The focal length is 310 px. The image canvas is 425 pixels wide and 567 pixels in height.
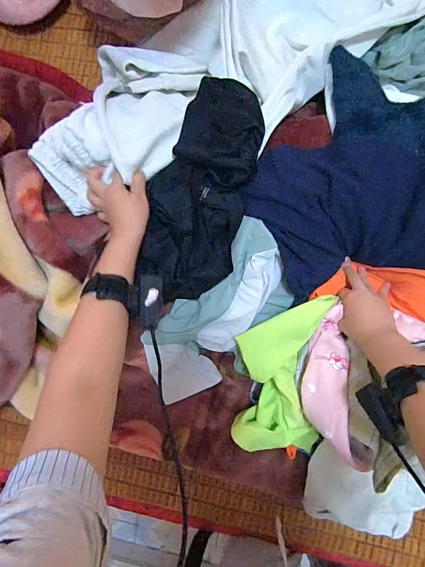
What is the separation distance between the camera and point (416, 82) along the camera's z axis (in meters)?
0.57

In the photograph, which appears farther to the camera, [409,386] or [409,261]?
[409,261]

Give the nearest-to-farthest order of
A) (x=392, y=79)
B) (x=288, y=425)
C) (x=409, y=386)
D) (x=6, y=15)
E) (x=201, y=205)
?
(x=409, y=386) < (x=201, y=205) < (x=288, y=425) < (x=392, y=79) < (x=6, y=15)

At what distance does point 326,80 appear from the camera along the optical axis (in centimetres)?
54.7

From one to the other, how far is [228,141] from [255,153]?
0.146 ft

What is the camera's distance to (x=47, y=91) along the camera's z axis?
663 millimetres

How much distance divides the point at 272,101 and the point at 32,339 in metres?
0.56

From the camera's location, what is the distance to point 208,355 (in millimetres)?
571

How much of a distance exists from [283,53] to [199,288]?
41.7 centimetres

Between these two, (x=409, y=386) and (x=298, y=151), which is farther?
(x=298, y=151)

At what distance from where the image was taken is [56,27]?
28.02 inches

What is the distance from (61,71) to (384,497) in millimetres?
1055

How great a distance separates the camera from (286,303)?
19.40 inches

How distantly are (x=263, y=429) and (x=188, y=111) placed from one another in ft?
1.66

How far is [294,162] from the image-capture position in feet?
1.53

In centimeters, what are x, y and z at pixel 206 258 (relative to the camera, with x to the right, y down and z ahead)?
(-0.8, -3.7, 46.3)

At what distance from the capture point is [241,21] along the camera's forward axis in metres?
0.49

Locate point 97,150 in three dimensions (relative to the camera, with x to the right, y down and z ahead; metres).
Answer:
(-0.163, -0.189, 0.442)

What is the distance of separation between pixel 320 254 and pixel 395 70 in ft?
1.36

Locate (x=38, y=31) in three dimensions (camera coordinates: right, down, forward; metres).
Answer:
(-0.400, -0.578, 0.713)

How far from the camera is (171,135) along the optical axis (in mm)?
471

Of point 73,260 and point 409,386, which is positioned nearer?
point 409,386

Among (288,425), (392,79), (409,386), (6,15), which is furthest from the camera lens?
(6,15)
